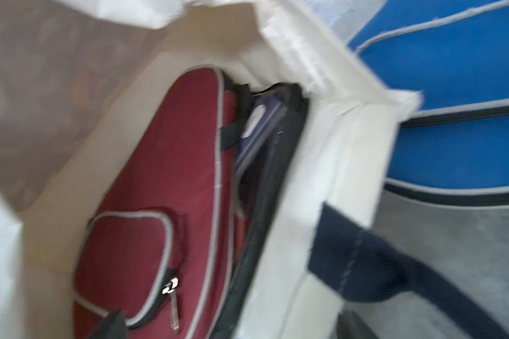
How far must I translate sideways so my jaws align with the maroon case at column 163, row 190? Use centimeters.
7.5 centimeters to the left
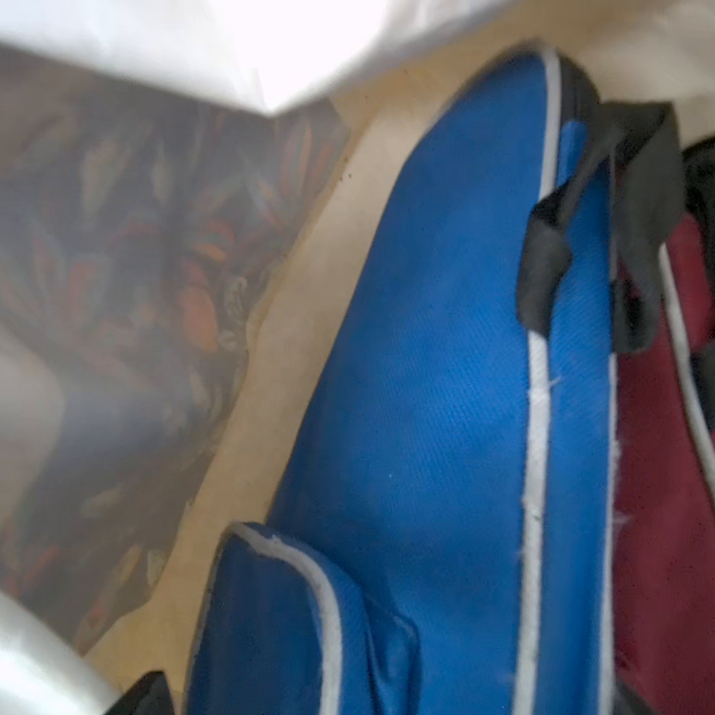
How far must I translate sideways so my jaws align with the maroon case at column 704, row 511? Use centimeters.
7.3 centimeters to the right
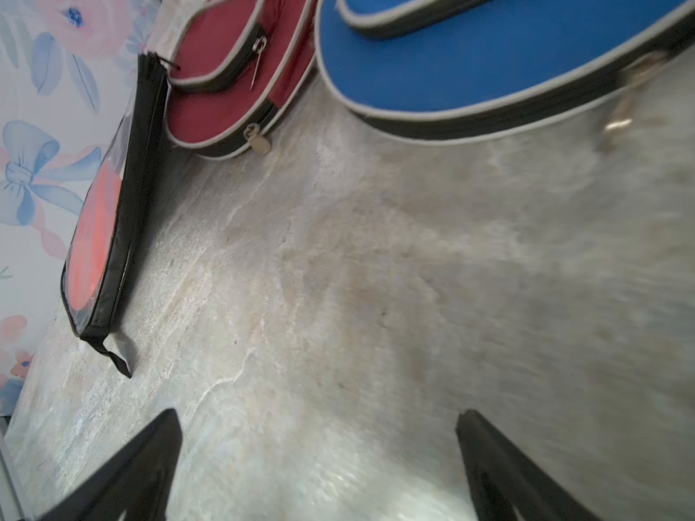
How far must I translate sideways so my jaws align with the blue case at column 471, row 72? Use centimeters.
6.1 centimeters to the right
